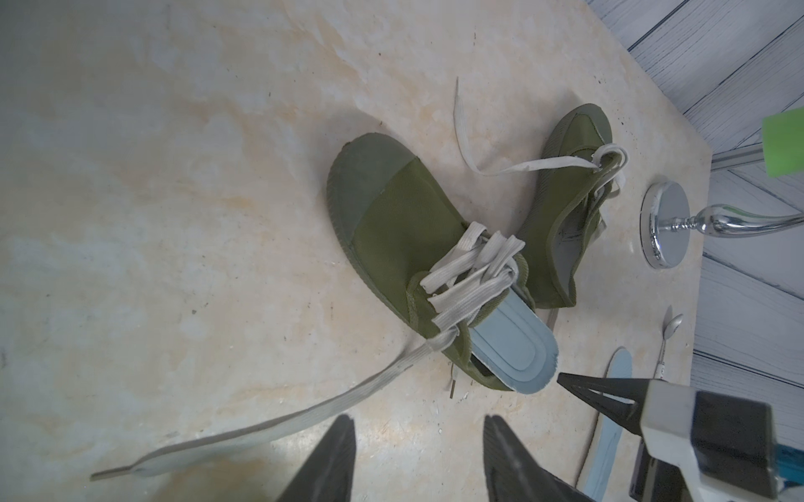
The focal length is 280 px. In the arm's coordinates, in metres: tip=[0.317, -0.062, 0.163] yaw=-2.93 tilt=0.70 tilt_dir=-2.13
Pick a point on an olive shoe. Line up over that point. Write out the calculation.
Olive shoe: pixel (392, 217)
Where the gripper would land: (315, 336)
Gap right in the image ~ 0.046 m
Gap up in the image ~ 0.085 m
Image right, in the arm's axes = (cos(yaw), sin(yaw)) = (cos(-2.93), sin(-2.93)) = (-0.978, -0.210)
Image up, in the arm's axes = (-sin(yaw), cos(yaw)) = (0.210, -0.978)
Move = gap right * image right + gap up * image up = 0.046 * (-0.978, -0.210) + 0.085 * (0.210, -0.978) = (-0.027, -0.093) m
Target = tip + move = (0.317, -0.062) + (-0.027, -0.093) = (0.290, -0.155) m
Distance to move = sqrt((-0.027)**2 + (-0.093)**2) = 0.097 m
Already lined up (within 0.02 m)? 0.097 >= 0.02, so no
